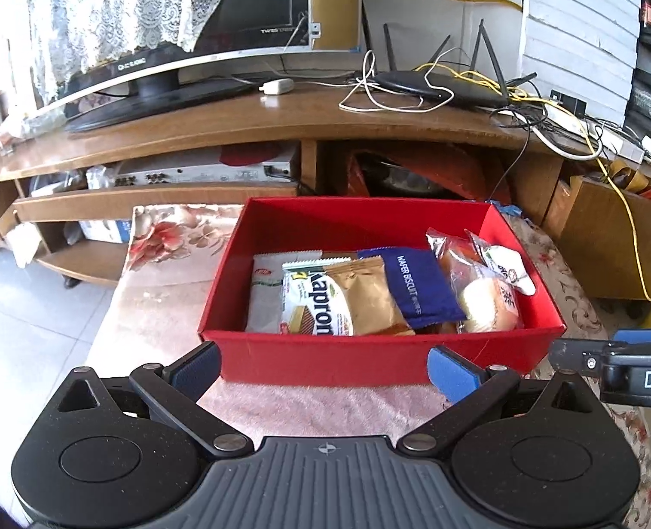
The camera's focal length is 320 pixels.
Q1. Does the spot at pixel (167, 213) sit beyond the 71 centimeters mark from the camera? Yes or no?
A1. No.

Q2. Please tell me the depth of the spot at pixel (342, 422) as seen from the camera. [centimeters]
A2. The spot at pixel (342, 422) has a depth from the camera of 22.5 centimeters.

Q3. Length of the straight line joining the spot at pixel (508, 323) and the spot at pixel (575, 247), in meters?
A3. The vector from the spot at pixel (508, 323) to the spot at pixel (575, 247) has a length of 0.337 meters.

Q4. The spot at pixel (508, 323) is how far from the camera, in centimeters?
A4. Looking through the camera, the spot at pixel (508, 323) is about 22.8 centimeters away.

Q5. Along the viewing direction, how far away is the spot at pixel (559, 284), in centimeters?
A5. The estimated depth of the spot at pixel (559, 284) from the camera is 32.4 centimeters.

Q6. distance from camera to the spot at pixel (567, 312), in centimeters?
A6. The spot at pixel (567, 312) lies at roughly 29.3 centimeters from the camera.

